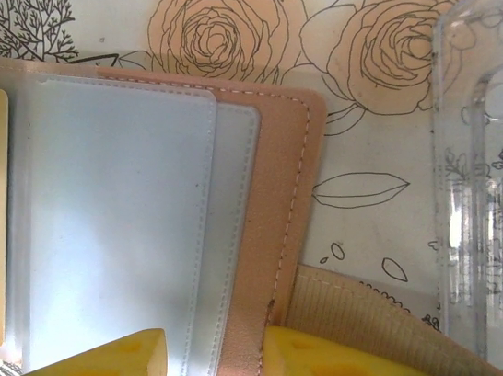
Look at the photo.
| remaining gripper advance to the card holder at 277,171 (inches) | 0.5 |
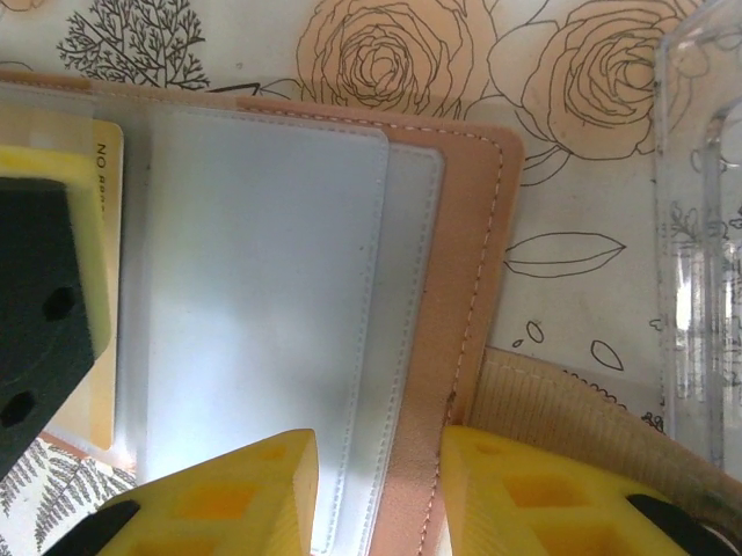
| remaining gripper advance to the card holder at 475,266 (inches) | 0.4 |
